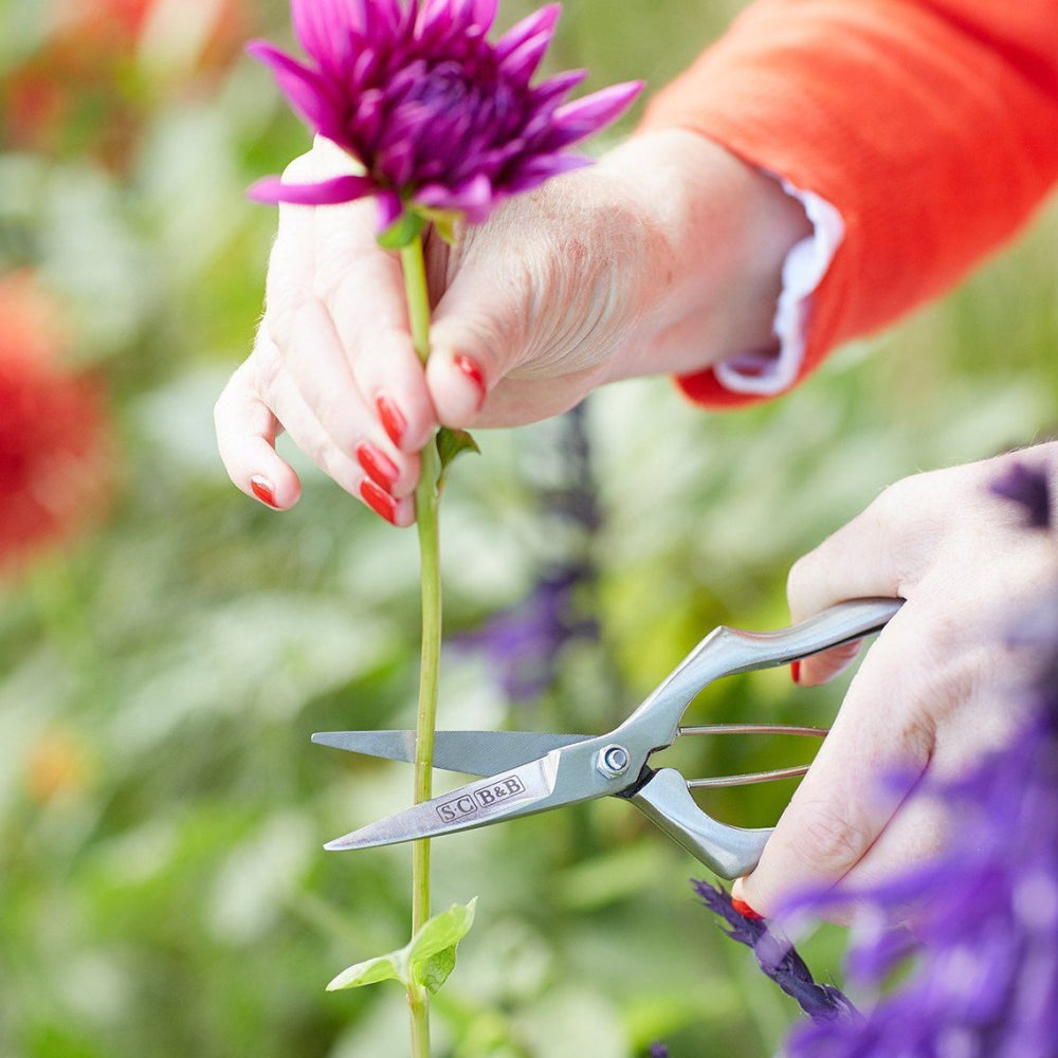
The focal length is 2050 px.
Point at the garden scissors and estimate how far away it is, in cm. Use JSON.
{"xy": [617, 751], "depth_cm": 52.4}
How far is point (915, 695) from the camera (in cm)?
47.0
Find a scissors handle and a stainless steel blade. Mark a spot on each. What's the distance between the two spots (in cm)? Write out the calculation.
Scissors handle: at (752, 658), depth: about 51.8 cm
Stainless steel blade: at (505, 797), depth: about 51.5 cm
Difference in the image plane: about 7.2 cm
Depth difference = 51.8 - 51.5 = 0.3 cm
Total distance = sqrt(difference in the image plane^2 + depth difference^2) = sqrt(7.2^2 + 0.3^2) = 7.2 cm
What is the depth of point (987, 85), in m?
0.765
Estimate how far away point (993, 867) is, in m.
0.348
